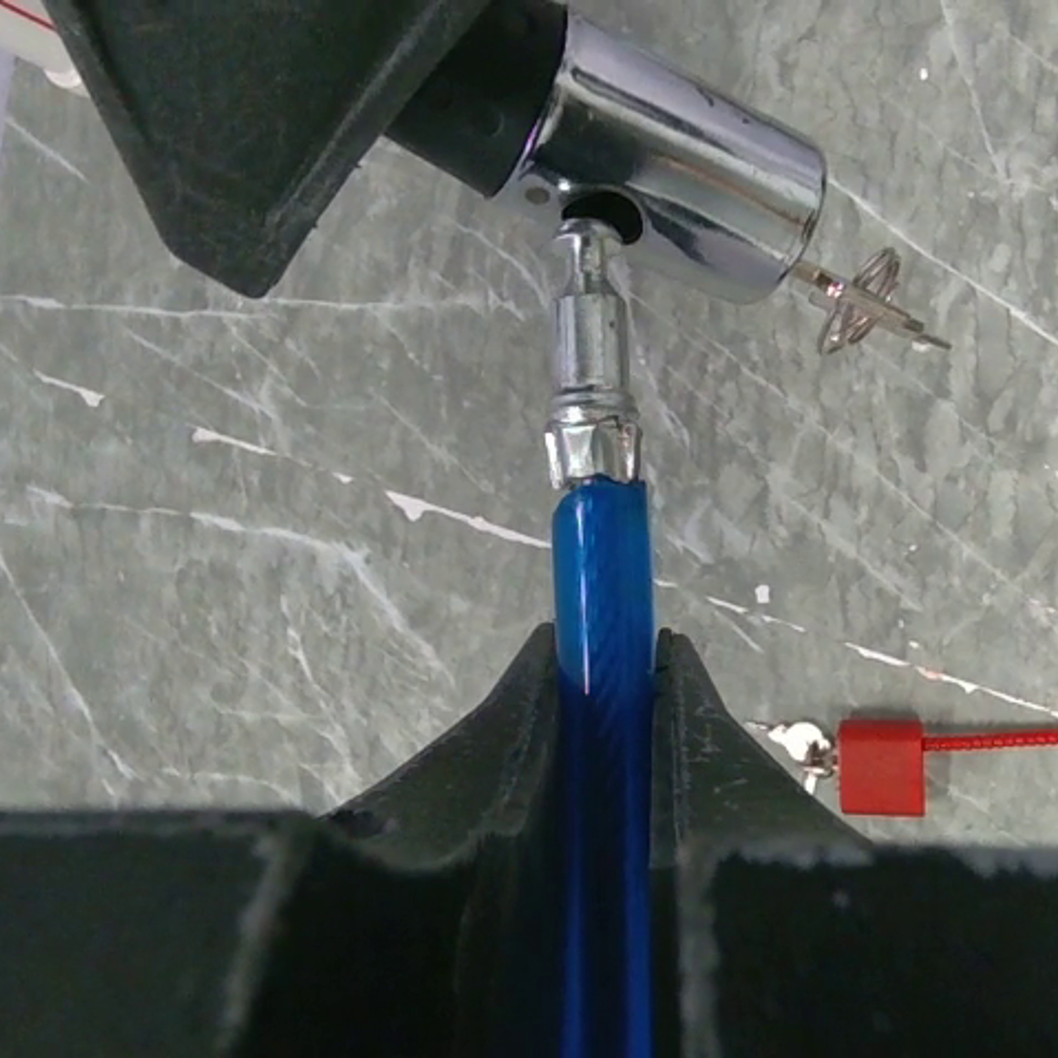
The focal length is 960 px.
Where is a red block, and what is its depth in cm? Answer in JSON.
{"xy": [882, 745], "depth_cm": 35.0}
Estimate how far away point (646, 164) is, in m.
0.122
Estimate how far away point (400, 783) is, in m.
0.088
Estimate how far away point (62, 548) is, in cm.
49.4
